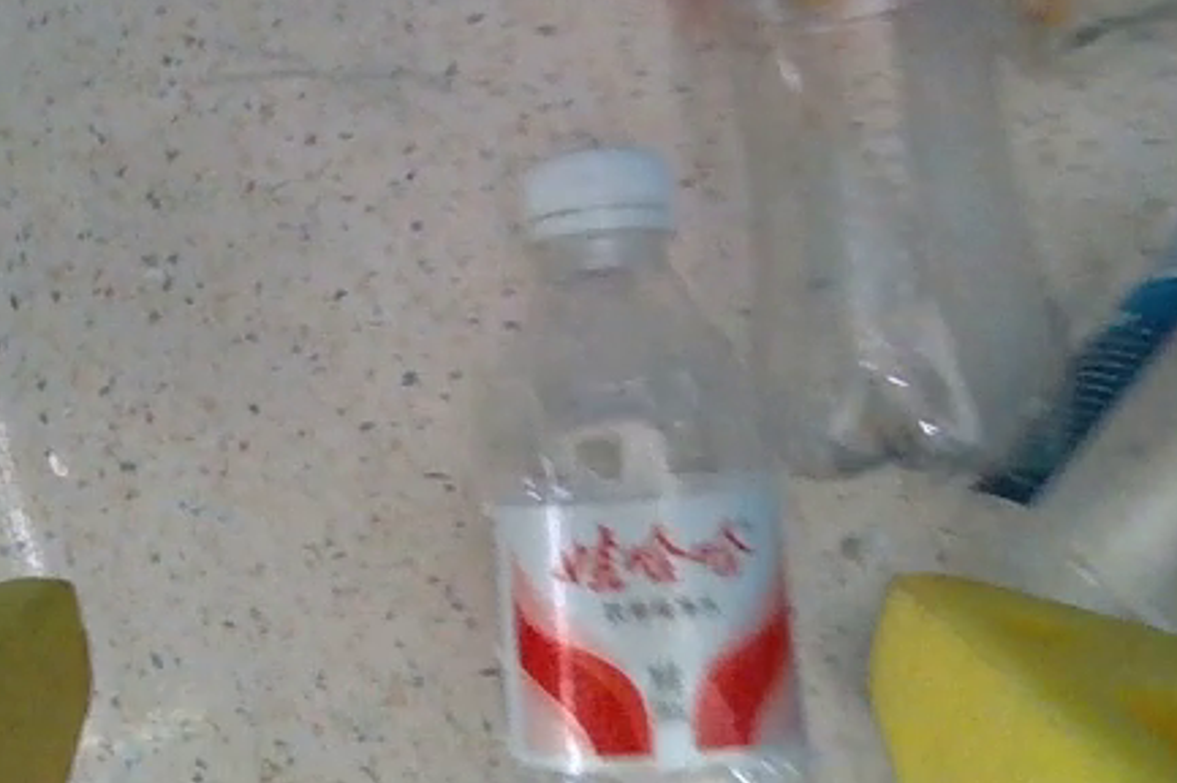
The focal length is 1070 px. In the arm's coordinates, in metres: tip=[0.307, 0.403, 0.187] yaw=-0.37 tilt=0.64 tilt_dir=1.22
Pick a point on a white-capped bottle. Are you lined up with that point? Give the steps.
White-capped bottle: pixel (642, 591)
Spot straight below the gripper: (486, 513)
Offset right in the image ≈ 0.029 m
Offset up in the image ≈ -0.013 m
Image right, in the arm's axes = (cos(yaw), sin(yaw)) = (cos(-0.37), sin(-0.37)) = (0.932, -0.362)
Image up, in the arm's axes = (-sin(yaw), cos(yaw)) = (0.362, 0.932)
Move = offset right * image right + offset up * image up = 0.029 * (0.932, -0.362) + (-0.013) * (0.362, 0.932) = (0.022, -0.023) m
Goal = tip + move = (0.307, 0.403) + (0.022, -0.023) = (0.329, 0.380) m
Length of the move = sqrt(0.022^2 + (-0.023)^2) = 0.032 m
Lined up (within 0.02 m)? 0.032 >= 0.02, so no
